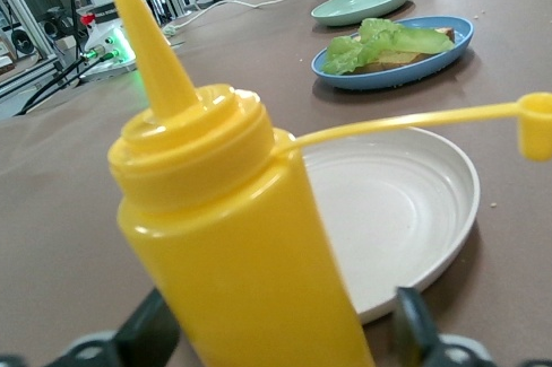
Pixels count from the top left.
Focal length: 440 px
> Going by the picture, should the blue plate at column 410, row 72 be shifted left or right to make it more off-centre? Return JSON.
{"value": "right"}
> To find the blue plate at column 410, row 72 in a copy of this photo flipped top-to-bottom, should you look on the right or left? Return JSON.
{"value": "right"}
